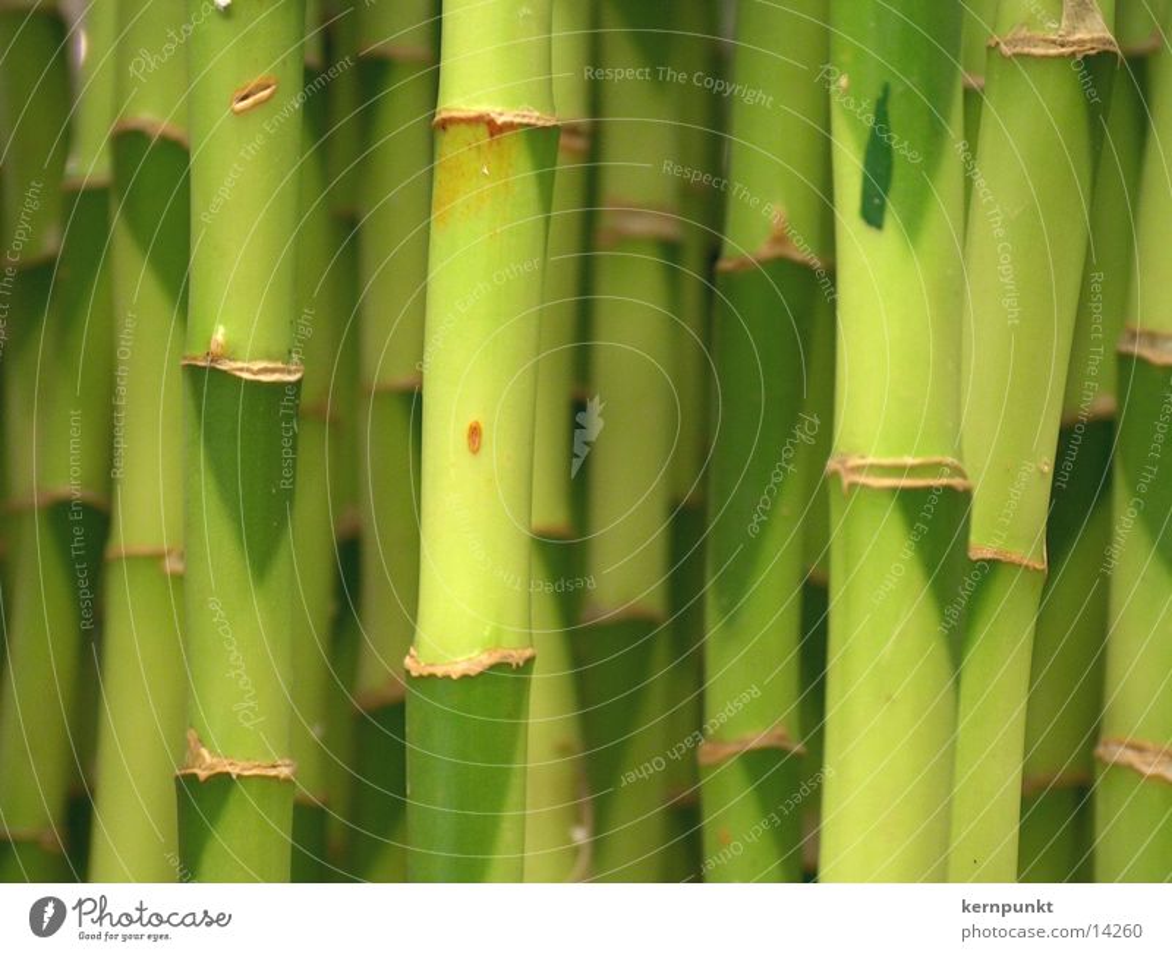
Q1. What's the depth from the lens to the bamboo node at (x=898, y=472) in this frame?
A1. Approx. 9.5 in.

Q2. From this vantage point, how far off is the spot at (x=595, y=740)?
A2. Approx. 10.4 in.

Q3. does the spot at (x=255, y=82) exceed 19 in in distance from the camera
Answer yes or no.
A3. No.

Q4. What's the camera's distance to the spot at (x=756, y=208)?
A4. Approx. 10.1 in.

